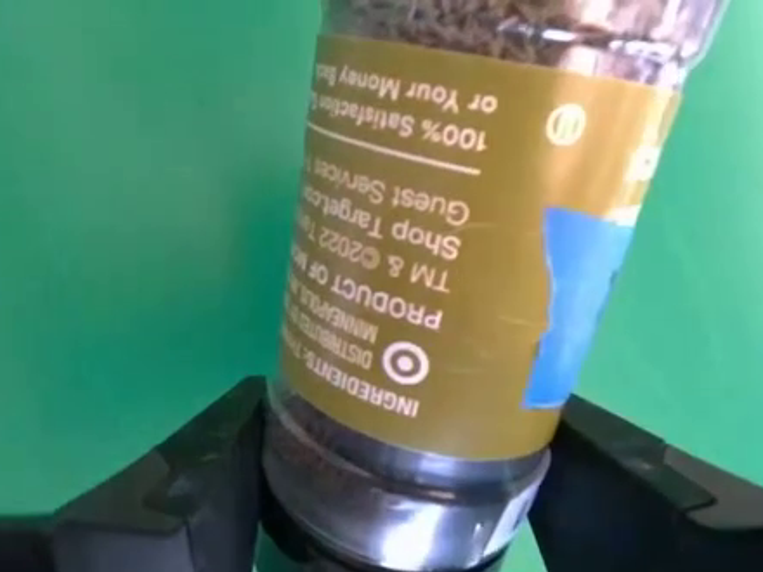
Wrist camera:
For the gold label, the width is 4.4 centimetres.
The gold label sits 6.6 centimetres from the camera.
